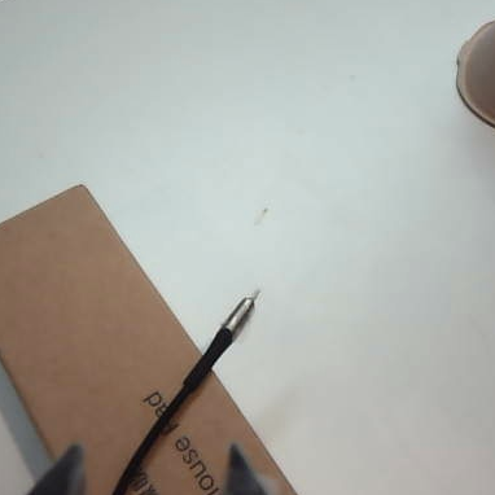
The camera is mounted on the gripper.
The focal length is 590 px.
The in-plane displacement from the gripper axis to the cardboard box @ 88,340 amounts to 0.040 metres left and 0.069 metres down.
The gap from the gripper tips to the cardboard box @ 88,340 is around 0.140 metres.
